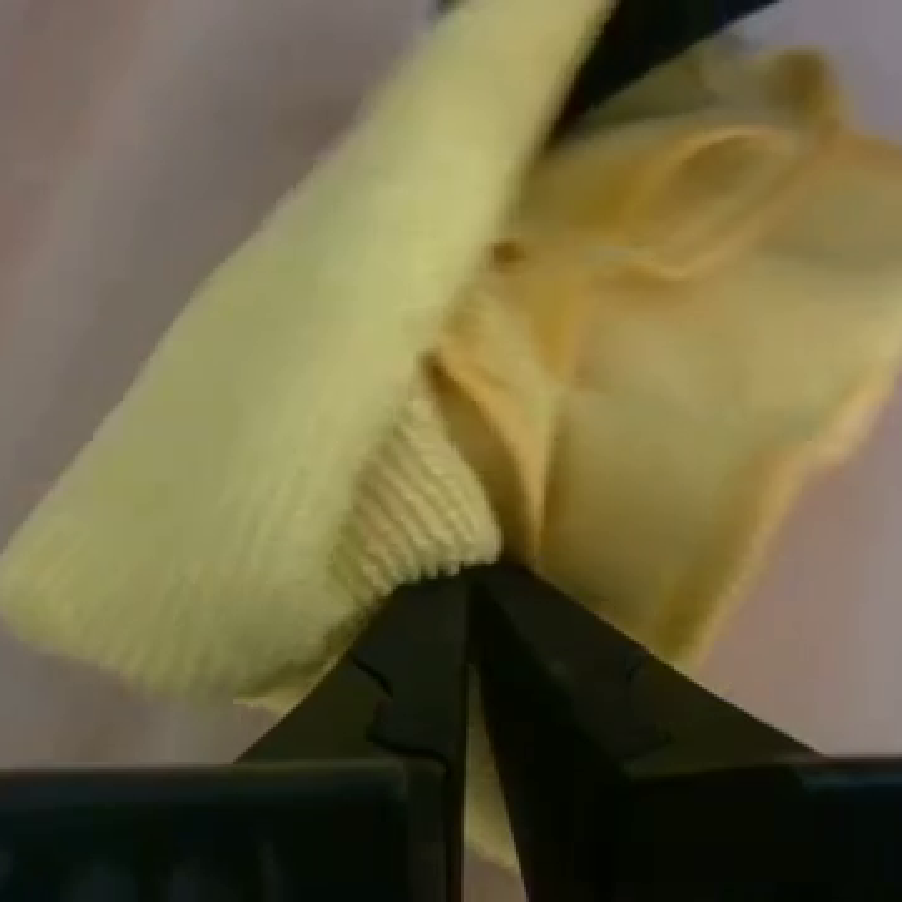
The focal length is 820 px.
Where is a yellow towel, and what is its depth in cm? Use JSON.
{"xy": [549, 362], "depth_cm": 10.3}
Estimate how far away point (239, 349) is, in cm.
9.2
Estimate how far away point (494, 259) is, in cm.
10.8
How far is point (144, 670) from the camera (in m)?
0.086
